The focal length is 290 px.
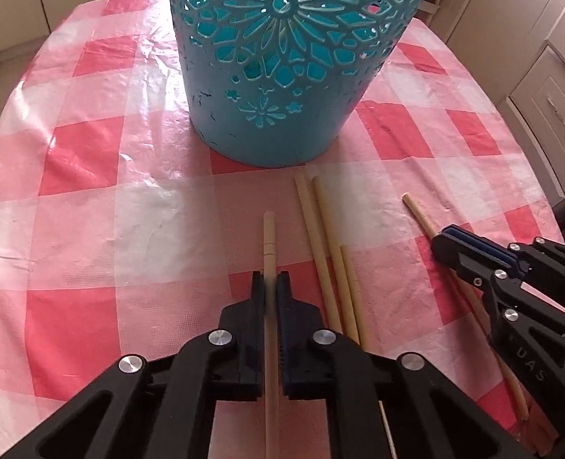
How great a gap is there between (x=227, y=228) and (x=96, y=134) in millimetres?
107

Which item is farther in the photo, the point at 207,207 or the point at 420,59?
the point at 420,59

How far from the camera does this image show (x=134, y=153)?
14.8 centimetres

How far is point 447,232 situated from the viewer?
0.15 metres

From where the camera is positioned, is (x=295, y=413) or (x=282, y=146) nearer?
(x=295, y=413)

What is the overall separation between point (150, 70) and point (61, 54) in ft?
0.36

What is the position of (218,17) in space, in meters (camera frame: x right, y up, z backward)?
(-0.021, 0.073, -0.078)

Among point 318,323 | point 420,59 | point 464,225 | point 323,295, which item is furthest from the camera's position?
point 420,59

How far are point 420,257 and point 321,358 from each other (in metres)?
0.11

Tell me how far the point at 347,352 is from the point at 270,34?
0.332 feet

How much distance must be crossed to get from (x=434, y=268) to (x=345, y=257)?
0.197 ft

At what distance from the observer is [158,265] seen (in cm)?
12.7

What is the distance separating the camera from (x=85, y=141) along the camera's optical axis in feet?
0.47

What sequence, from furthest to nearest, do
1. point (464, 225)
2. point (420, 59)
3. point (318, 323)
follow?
1. point (420, 59)
2. point (464, 225)
3. point (318, 323)

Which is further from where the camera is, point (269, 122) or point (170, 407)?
point (269, 122)

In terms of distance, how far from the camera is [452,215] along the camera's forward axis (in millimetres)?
173

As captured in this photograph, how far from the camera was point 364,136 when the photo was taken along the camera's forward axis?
0.614ft

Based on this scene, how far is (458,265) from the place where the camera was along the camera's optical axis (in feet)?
0.44

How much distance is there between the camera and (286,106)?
4.57 inches

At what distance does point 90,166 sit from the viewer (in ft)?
0.45

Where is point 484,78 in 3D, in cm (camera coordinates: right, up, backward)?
(64.6, 45.3, -64.7)

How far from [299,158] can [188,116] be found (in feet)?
0.25

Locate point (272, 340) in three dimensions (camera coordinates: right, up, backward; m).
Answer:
(-0.004, -0.049, -0.122)
